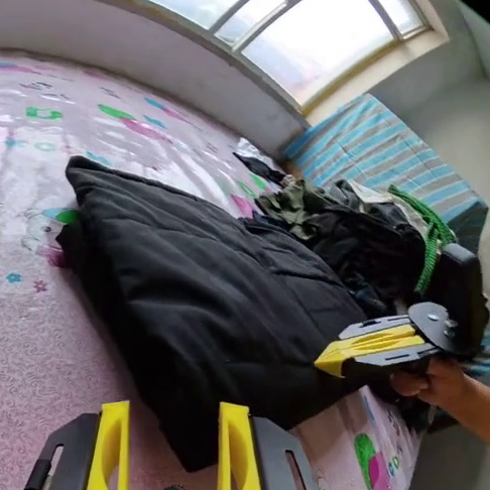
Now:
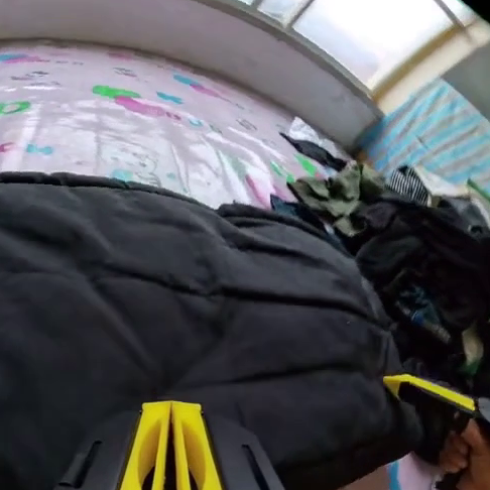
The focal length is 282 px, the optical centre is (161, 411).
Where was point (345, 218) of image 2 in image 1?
[298, 225]
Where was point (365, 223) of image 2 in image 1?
[315, 229]
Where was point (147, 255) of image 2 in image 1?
[249, 255]
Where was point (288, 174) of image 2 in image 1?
[251, 191]
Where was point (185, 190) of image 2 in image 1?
hidden
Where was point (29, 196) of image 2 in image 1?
[163, 199]
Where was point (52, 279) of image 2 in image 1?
[225, 262]
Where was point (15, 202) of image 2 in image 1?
[158, 202]
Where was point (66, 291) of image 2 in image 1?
[235, 271]
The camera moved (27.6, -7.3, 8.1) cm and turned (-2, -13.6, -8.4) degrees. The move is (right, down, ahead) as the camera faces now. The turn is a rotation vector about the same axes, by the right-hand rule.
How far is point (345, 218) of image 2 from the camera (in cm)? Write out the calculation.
Same point in image 1: (298, 225)
Lens distortion: too large to triangulate
Depth: about 63.3 cm
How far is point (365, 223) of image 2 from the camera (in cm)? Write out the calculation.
Same point in image 1: (315, 229)
Lens distortion: too large to triangulate
Depth: about 56.1 cm
